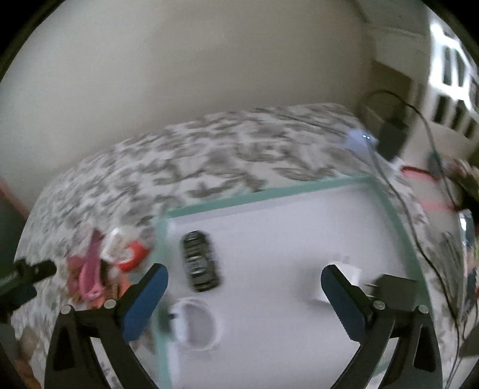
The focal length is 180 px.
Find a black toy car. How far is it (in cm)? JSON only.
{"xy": [200, 264], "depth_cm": 17.7}
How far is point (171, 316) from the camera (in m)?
0.144
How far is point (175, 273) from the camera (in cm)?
20.3
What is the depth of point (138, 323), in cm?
6.3
